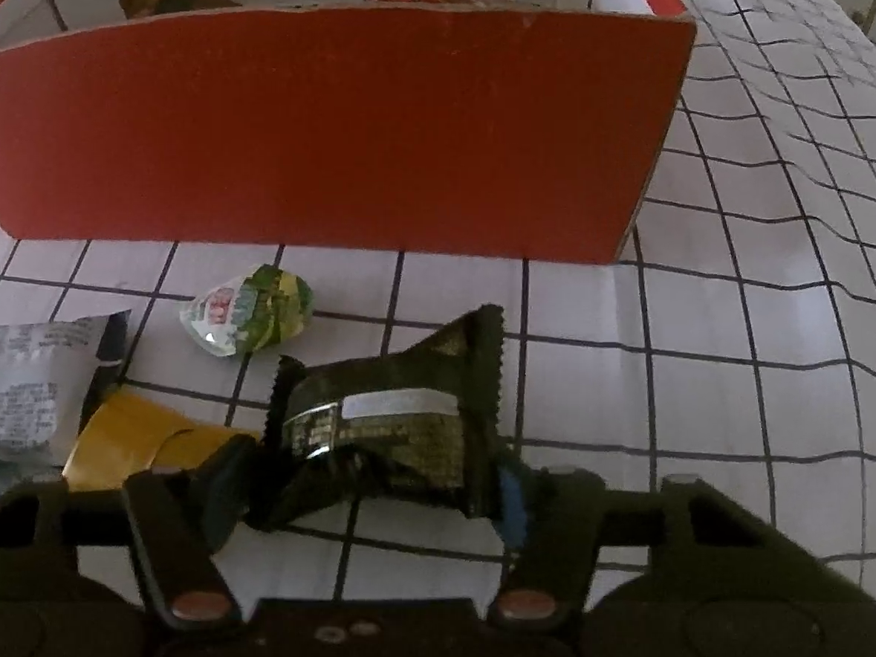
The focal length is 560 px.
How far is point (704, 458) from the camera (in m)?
0.155
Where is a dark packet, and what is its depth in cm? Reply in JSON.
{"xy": [409, 423], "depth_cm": 12.3}
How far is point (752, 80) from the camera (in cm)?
26.2
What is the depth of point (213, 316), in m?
0.185
